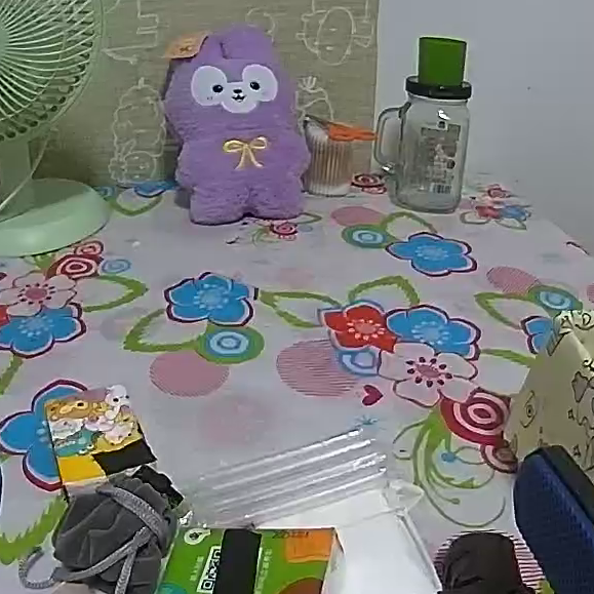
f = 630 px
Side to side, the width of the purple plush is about 126 mm.
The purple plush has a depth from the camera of 636 mm.
